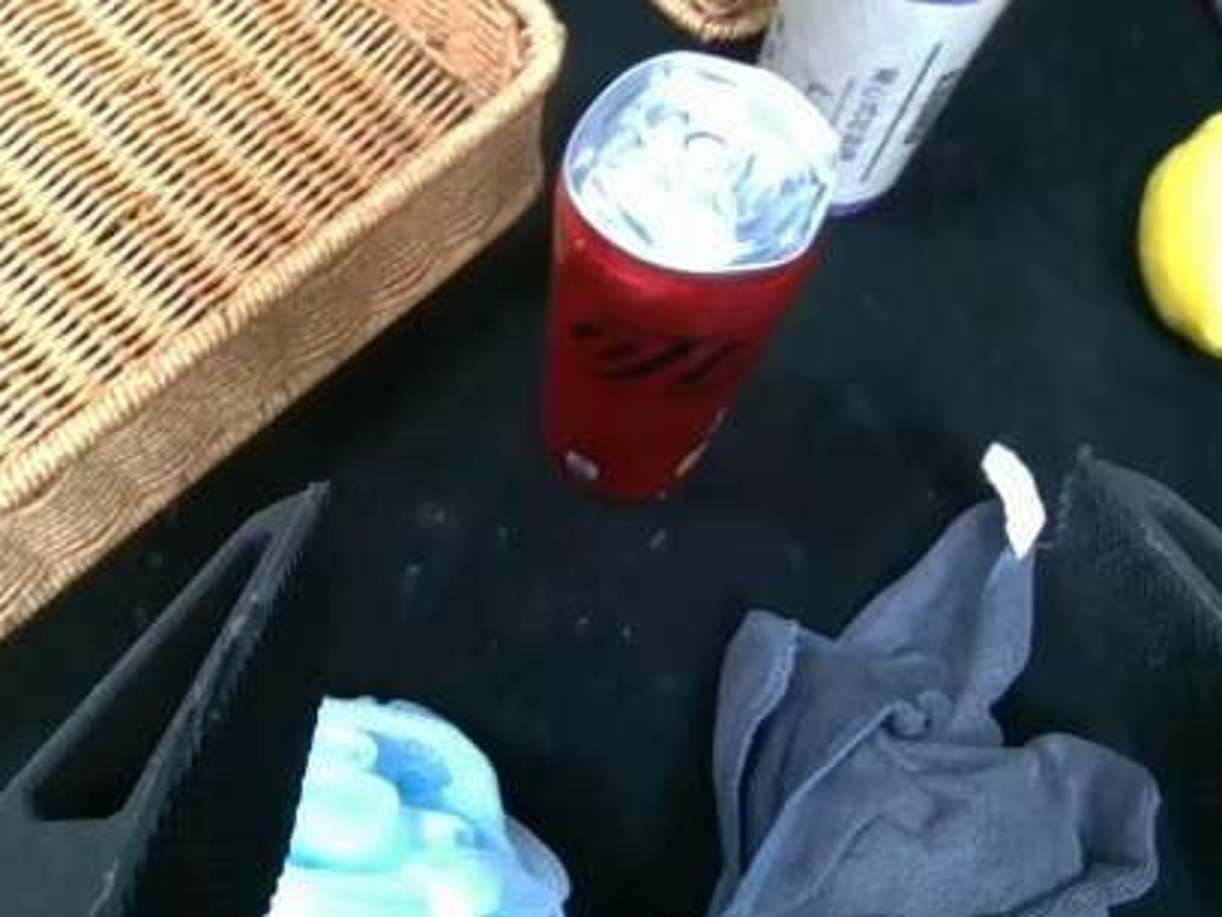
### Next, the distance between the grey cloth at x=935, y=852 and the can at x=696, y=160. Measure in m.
0.187 meters

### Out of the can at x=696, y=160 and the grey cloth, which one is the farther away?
Probably the grey cloth.

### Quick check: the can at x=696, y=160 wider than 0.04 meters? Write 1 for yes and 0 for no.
1

